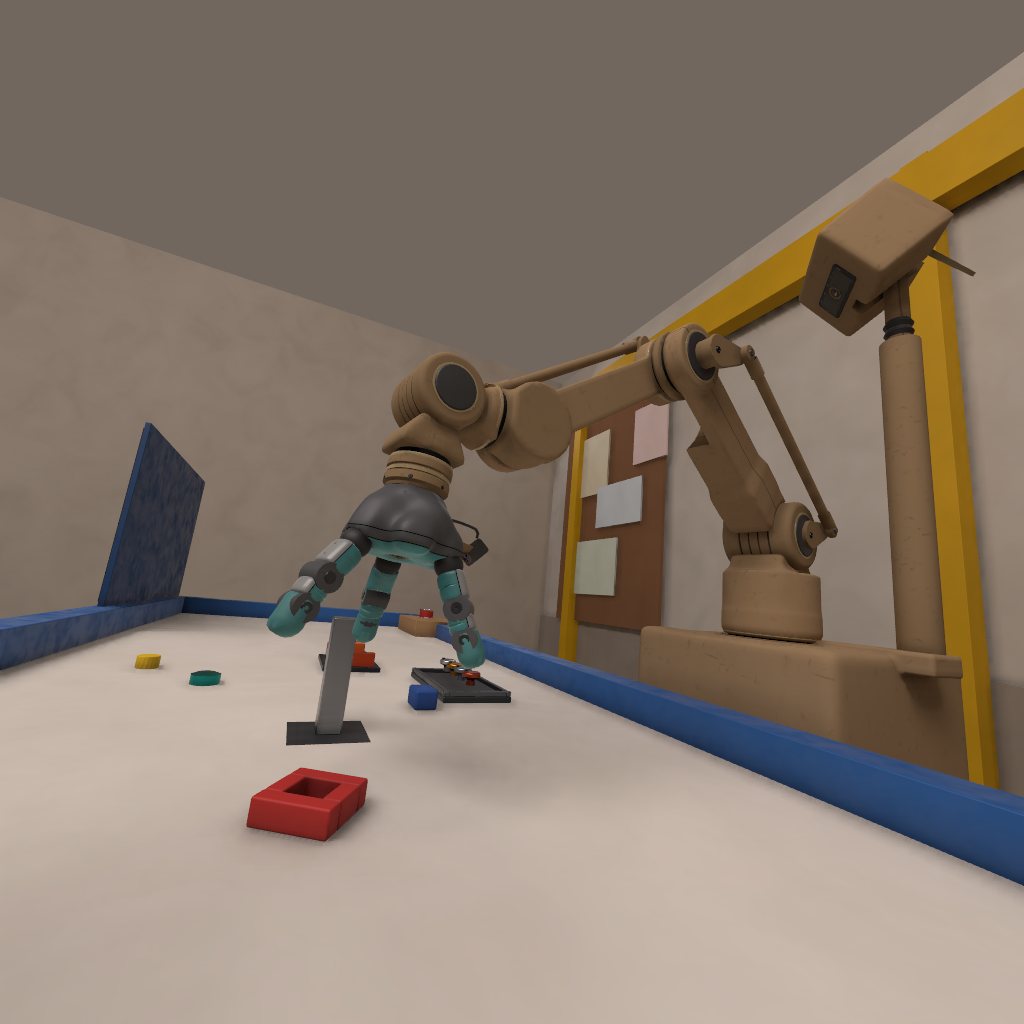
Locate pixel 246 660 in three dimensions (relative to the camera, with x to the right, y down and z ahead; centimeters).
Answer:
(-53.1, 29.7, 91.0)

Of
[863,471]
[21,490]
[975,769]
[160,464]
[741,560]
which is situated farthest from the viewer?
[21,490]

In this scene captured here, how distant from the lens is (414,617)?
1868 millimetres

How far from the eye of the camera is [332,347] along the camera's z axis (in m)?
3.991

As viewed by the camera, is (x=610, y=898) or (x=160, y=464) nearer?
(x=610, y=898)

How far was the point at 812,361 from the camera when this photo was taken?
8.001 ft

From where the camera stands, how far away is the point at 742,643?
2.240 ft

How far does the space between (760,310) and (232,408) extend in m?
3.814

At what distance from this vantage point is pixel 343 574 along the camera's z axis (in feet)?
1.111

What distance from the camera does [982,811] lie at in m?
0.364

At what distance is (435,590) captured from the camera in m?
4.107

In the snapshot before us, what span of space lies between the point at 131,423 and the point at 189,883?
4.087m

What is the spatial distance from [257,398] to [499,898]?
4.146m

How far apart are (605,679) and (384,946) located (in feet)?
2.071

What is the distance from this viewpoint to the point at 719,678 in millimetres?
704

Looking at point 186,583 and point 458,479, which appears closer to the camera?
point 186,583

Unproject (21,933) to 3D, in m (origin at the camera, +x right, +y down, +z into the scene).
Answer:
(-0.224, 0.193, 0.208)

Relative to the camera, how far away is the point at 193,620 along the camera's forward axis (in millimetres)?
1509

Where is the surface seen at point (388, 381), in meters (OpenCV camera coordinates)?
(-1.132, -1.196, 4.169)

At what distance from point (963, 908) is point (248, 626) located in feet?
5.485

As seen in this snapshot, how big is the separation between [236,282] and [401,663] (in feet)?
13.154

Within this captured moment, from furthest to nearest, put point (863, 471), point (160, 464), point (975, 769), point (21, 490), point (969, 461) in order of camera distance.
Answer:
point (21, 490) > point (863, 471) > point (969, 461) > point (975, 769) > point (160, 464)

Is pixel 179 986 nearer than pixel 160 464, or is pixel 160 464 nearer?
pixel 179 986
